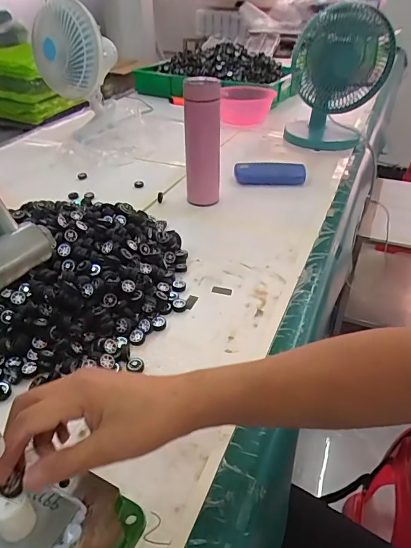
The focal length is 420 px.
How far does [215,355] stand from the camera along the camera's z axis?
49.6 centimetres

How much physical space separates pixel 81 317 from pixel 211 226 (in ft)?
1.045

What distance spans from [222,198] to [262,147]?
14.03 inches

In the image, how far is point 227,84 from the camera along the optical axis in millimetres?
1312

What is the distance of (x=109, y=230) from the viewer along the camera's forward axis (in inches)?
23.11

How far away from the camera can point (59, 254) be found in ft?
1.783

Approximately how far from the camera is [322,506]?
1.812 ft

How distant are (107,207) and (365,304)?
1.158m

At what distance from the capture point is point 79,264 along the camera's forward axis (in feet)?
1.735

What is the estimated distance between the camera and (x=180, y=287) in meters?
0.588

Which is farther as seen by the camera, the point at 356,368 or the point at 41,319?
the point at 41,319

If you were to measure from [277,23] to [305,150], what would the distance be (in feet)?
6.104

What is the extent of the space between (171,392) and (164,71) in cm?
144.8

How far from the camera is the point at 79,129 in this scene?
107.7 cm

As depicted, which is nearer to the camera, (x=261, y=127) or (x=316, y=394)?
(x=316, y=394)

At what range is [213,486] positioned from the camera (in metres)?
0.370

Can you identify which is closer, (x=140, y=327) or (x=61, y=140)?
(x=140, y=327)

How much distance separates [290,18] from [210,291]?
2.472 m

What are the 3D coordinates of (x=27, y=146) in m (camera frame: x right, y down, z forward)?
(-0.452, -0.324, 1.069)

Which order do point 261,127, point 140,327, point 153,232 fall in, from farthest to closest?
point 261,127 > point 153,232 > point 140,327

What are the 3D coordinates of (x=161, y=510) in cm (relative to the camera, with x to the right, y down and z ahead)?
(-3.7, 20.0, 35.5)

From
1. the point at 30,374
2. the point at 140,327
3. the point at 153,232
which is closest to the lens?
the point at 30,374

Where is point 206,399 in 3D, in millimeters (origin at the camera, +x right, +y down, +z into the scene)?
(1, 92, 308)
